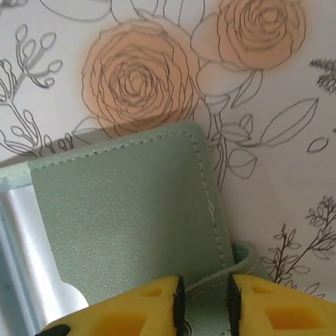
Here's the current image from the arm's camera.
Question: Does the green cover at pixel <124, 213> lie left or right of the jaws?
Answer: Left

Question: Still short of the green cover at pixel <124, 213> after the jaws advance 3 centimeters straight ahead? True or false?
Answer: False

